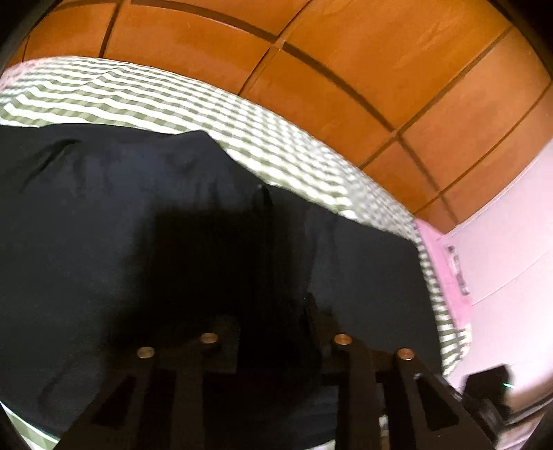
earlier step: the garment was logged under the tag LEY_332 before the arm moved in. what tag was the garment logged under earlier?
the garment was logged under the tag LEY_332.
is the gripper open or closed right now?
can't tell for sure, tips are hidden
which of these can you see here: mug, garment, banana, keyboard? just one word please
garment
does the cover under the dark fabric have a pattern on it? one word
yes
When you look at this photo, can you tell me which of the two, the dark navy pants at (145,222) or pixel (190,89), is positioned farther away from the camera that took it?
pixel (190,89)
